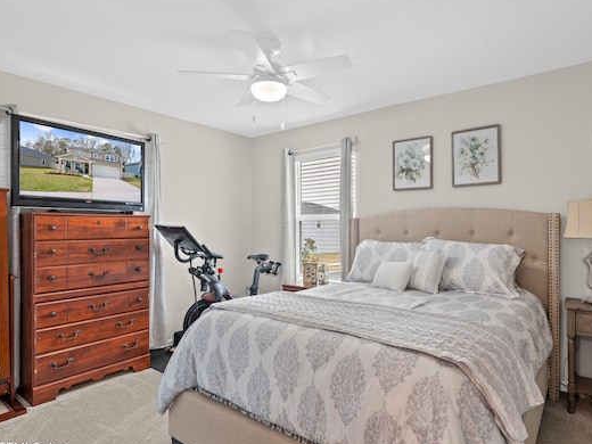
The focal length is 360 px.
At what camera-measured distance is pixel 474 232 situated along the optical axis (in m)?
3.33

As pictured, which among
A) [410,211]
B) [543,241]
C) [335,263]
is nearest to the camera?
[543,241]

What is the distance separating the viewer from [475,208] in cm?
335

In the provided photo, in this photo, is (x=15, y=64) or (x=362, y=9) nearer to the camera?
(x=362, y=9)

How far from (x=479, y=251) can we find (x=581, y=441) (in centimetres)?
139

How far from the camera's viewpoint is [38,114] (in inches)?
132

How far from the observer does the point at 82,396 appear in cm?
301

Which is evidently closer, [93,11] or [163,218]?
[93,11]

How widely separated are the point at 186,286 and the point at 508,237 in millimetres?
3574

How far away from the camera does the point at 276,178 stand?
201 inches

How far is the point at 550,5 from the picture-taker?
2.18 meters

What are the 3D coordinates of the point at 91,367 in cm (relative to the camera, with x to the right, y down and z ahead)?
(-179, 127, 322)

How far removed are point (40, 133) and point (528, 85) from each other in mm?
4261

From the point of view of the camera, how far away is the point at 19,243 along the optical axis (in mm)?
3058

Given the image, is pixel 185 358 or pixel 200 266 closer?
pixel 185 358

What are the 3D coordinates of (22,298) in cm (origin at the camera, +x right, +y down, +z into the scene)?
(-226, 64, 307)

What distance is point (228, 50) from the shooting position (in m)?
2.79

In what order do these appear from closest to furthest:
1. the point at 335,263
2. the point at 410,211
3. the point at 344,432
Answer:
the point at 344,432 < the point at 410,211 < the point at 335,263

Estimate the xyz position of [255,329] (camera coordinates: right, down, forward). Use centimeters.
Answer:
(-22, 58, 196)

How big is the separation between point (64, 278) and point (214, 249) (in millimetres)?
1991

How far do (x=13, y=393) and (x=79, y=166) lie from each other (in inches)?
76.9

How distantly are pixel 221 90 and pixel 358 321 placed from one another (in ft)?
8.81

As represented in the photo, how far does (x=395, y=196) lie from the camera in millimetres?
3959
